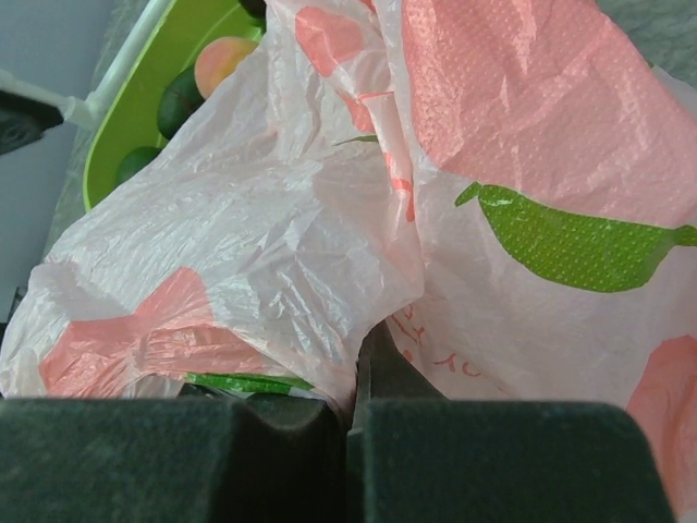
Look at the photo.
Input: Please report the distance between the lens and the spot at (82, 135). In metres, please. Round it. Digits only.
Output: 0.73
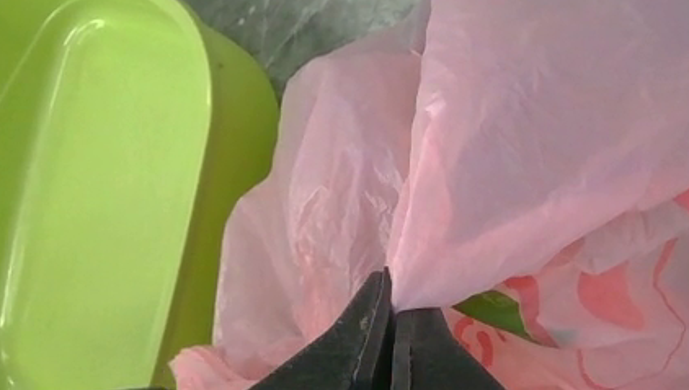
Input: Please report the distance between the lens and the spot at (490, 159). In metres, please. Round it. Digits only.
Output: 0.15
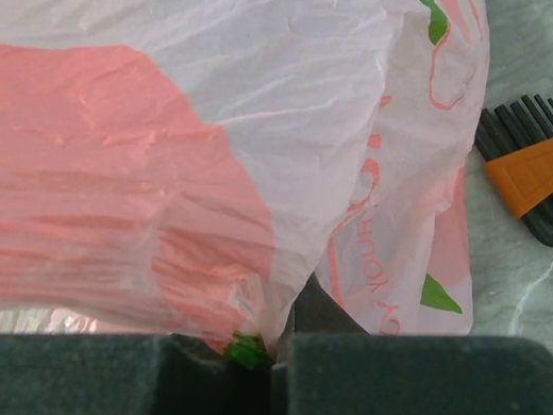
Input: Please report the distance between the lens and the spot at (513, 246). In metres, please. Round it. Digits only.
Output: 0.23
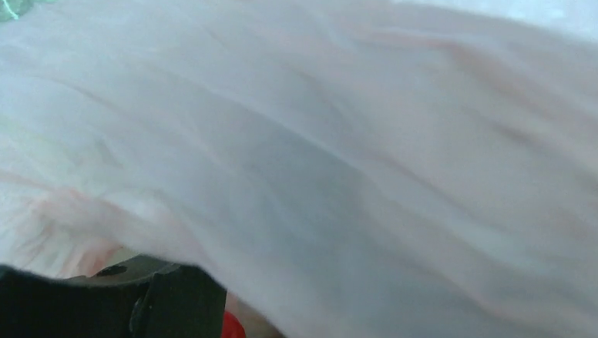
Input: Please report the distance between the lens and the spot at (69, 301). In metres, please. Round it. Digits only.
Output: 0.05
